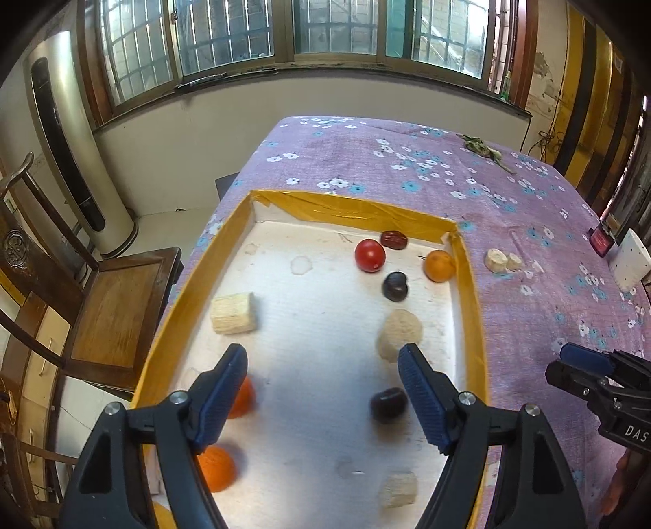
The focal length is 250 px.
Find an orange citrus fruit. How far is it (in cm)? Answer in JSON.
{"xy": [438, 265], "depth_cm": 22.0}
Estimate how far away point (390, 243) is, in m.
0.253
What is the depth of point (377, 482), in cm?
12.9
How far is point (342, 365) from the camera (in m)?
0.185
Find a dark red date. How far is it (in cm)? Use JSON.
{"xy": [394, 239], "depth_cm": 25.1}
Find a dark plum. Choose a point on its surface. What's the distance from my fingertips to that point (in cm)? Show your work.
Where the fingertips would meet: at (320, 345), depth: about 13.1 cm
Dark plum: at (395, 286), depth: about 21.1 cm
Ahead = object depth - fingertip depth = 21.1 - 13.1 = 8.0 cm
Right of the fingertips: about 6.4 cm
Down from the fingertips: about -3.0 cm
Distance = sqrt(ahead^2 + right^2 + down^2) = sqrt(8.0^2 + 6.4^2 + (-3.0)^2) = 10.7 cm
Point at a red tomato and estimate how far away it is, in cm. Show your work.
Pixel: (369, 255)
Opposite edges: (370, 239), (370, 273)
Span in pixels = 273 - 239 = 34 px
Actual span: about 3.2 cm
Distance from the camera = focal length * actual span / span in pixels = 250 * 3.2 / 34 = 23.5 cm
